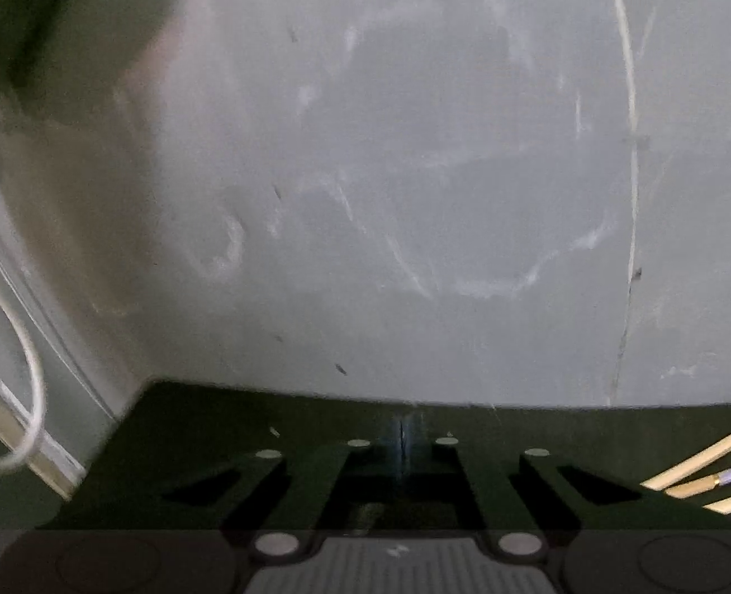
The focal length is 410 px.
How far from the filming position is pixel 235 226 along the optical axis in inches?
7.96

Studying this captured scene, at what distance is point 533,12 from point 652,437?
0.19 meters

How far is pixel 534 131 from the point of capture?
126 millimetres

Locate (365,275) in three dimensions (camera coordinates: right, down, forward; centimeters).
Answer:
(0.0, -1.0, 19.2)

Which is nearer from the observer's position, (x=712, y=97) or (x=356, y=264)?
(x=712, y=97)

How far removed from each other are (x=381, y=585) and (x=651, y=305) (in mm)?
161

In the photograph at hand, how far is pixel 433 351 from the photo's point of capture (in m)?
0.20

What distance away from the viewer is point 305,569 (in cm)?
4.8

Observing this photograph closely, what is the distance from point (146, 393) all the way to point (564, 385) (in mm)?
328

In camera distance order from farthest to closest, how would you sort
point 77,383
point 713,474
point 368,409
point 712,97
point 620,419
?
point 77,383 → point 368,409 → point 620,419 → point 713,474 → point 712,97

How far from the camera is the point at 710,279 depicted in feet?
0.42

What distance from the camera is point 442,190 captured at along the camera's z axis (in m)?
0.15

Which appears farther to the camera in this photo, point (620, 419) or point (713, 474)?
point (620, 419)

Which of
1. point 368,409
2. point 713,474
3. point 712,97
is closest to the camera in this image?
point 712,97

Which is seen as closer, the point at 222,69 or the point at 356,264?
the point at 222,69

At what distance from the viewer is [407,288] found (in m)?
0.19

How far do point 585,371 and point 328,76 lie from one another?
0.17 meters

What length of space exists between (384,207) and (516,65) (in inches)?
3.03

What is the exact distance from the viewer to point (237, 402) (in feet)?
0.92

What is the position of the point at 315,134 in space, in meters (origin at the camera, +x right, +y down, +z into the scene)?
(-0.021, -0.064, 0.157)

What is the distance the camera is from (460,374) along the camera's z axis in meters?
0.21

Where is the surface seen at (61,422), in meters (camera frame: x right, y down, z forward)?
(-0.412, 0.157, 0.428)

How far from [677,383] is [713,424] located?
0.108 feet
